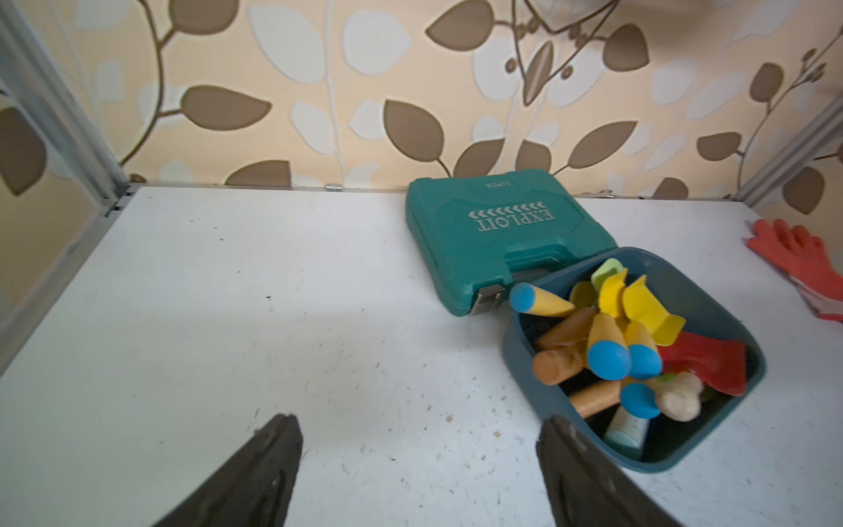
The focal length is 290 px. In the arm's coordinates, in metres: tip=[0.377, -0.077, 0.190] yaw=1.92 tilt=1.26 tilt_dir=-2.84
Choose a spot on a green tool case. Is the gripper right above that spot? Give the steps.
Green tool case: pixel (493, 227)
Going straight down, the gripper lands at: (387, 515)
Offset right in the picture ≈ 0.108 m
Offset up in the picture ≈ 0.260 m
Picture right, in the arm's axes = (cos(yaw), sin(yaw)) = (cos(1.92), sin(1.92)) = (-0.342, 0.940)
Picture up, in the arm's axes = (-sin(yaw), cos(yaw)) = (-0.940, -0.342)
Move = offset right · picture right + offset up · picture up = 0.108 · (-0.342, 0.940) + 0.260 · (-0.940, -0.342) = (-0.281, 0.013) m
Goal = tip + move = (0.377, -0.077) + (-0.281, 0.013) = (0.096, -0.064) m
Distance to move = √((-0.281)² + 0.013²) = 0.281 m
Lined up (within 0.02 m)? 0.281 ≥ 0.02, so no
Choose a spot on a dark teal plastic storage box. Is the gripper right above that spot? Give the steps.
Dark teal plastic storage box: pixel (671, 438)
Going straight down, the gripper lands at: (387, 515)
Offset right in the picture ≈ 0.225 m
Offset up in the picture ≈ 0.043 m
Picture right, in the arm's axes = (cos(yaw), sin(yaw)) = (cos(1.92), sin(1.92)) = (-0.342, 0.940)
Picture up, in the arm's axes = (-sin(yaw), cos(yaw)) = (-0.940, -0.342)
Move = offset right · picture right + offset up · picture up = 0.225 · (-0.342, 0.940) + 0.043 · (-0.940, -0.342) = (-0.117, 0.197) m
Goal = tip + move = (0.377, -0.077) + (-0.117, 0.197) = (0.260, 0.120) m
Distance to move = √((-0.117)² + 0.197²) = 0.229 m
Lined up (within 0.02 m)? 0.229 ≥ 0.02, so no
